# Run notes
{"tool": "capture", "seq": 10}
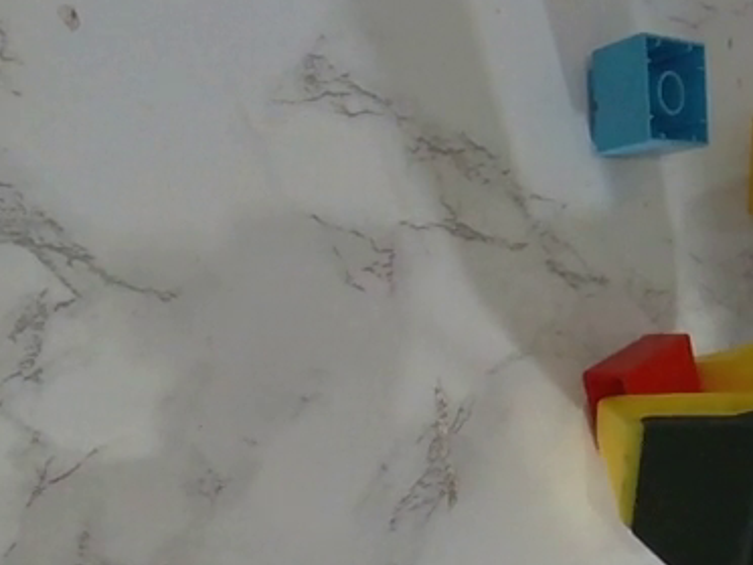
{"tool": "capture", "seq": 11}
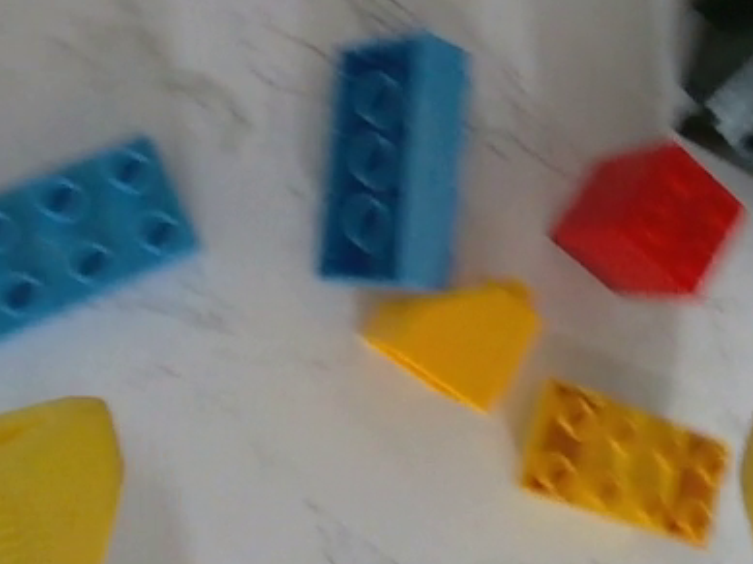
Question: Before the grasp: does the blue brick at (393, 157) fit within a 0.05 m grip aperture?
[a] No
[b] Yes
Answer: [b]

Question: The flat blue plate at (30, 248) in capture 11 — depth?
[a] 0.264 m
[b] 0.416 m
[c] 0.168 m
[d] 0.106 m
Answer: [c]

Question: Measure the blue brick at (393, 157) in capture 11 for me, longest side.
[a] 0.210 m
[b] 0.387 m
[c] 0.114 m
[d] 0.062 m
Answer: [d]

